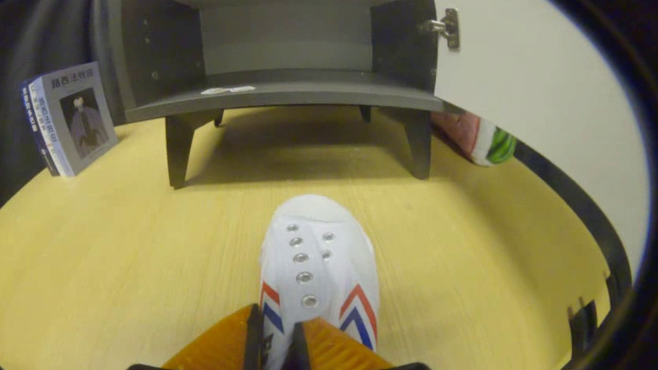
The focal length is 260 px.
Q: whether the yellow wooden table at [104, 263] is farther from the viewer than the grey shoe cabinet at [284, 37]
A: no
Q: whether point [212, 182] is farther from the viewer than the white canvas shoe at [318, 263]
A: yes
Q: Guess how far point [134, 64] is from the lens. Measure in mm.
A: 179
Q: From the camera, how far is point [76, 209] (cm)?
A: 21.9
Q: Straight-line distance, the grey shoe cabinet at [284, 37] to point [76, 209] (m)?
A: 0.485
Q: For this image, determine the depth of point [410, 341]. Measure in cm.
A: 13.5
